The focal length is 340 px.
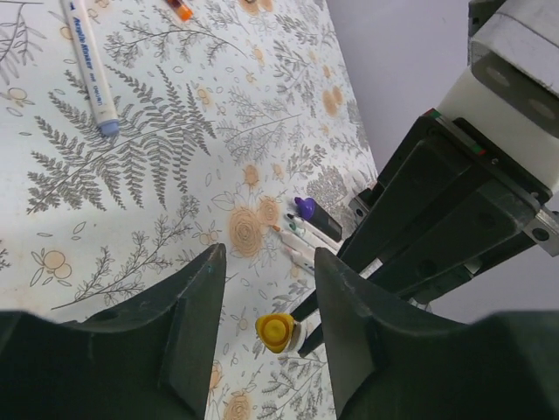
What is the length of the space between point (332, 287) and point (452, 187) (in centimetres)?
7.8

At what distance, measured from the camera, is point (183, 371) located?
0.081m

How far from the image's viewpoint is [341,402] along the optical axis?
90 mm

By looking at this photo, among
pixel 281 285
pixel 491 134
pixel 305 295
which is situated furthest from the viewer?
pixel 305 295

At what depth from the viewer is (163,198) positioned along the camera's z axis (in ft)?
0.791

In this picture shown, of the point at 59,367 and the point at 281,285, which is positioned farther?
the point at 281,285

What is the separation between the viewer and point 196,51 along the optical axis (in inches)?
11.65

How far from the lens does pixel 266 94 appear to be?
370mm

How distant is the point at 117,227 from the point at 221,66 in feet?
0.614

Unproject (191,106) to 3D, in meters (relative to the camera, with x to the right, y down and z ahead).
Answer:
(-0.066, -0.087, 0.279)

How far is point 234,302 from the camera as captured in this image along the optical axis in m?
0.275

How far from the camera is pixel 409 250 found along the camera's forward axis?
15.6 centimetres

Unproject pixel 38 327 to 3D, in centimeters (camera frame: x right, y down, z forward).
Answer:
(-2.5, 1.2, 3.6)

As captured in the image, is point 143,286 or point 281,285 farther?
point 281,285

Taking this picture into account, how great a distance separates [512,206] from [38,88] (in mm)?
240

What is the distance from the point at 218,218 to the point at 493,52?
21.5 cm

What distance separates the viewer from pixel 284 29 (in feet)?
1.414

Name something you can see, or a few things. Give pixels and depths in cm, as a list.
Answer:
- blue-tipped pen (87, 57): 20.7 cm
